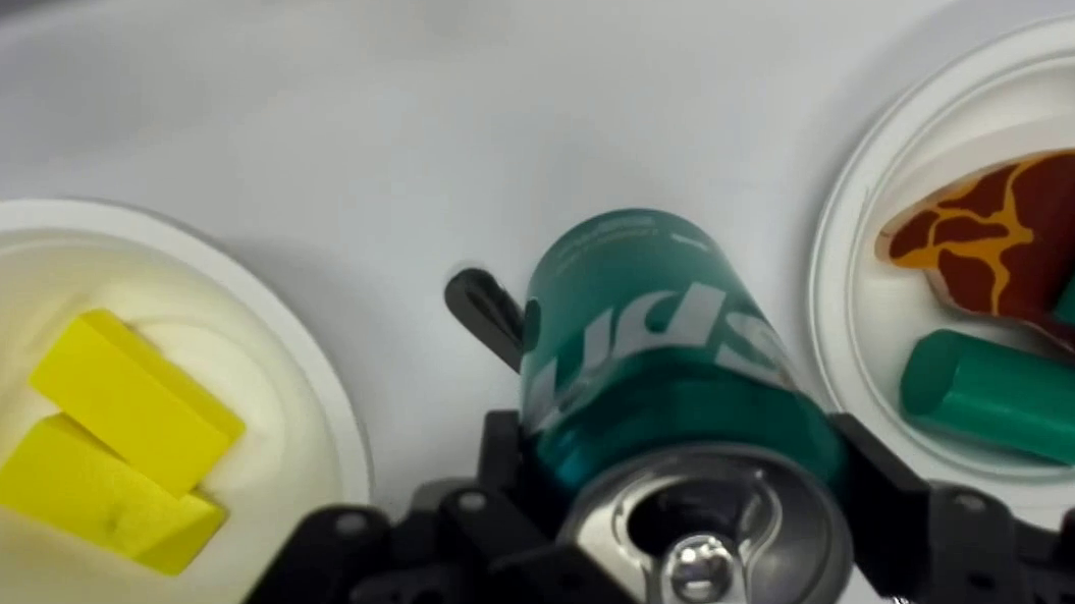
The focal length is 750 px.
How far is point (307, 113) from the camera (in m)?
0.23
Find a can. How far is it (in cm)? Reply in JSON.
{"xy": [682, 443], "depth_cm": 12.3}
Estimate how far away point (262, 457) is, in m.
0.25
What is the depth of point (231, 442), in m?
0.23
